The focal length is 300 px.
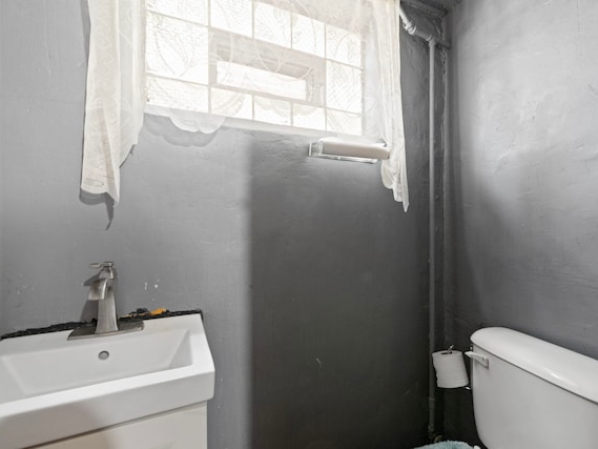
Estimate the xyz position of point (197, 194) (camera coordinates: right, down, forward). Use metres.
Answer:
(-0.34, -0.10, 1.00)

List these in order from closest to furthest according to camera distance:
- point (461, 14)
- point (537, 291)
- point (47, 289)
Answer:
1. point (47, 289)
2. point (537, 291)
3. point (461, 14)

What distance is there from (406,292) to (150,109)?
121cm

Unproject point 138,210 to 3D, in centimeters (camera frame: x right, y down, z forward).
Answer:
(-50, -4, 94)

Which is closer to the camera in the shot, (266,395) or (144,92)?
(144,92)

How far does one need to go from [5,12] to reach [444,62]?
158cm

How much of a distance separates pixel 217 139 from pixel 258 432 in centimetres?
104

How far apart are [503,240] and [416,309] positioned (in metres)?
0.47

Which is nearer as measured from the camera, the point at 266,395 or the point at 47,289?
the point at 47,289

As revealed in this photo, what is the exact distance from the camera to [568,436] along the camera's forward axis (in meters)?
0.74

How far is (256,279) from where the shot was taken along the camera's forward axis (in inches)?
42.1

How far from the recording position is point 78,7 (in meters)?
0.89

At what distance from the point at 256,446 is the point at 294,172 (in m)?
0.99

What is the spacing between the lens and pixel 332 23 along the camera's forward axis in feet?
3.48

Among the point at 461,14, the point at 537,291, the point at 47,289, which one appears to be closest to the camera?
the point at 47,289

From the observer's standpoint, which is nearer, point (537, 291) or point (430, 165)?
point (537, 291)

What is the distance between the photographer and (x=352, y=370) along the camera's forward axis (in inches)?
48.1

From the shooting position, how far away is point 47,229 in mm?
859

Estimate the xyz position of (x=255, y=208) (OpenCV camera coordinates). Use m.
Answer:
(-0.15, -0.06, 1.07)

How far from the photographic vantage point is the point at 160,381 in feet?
1.98

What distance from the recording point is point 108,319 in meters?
0.85

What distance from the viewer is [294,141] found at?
1.12m

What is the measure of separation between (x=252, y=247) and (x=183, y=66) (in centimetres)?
61
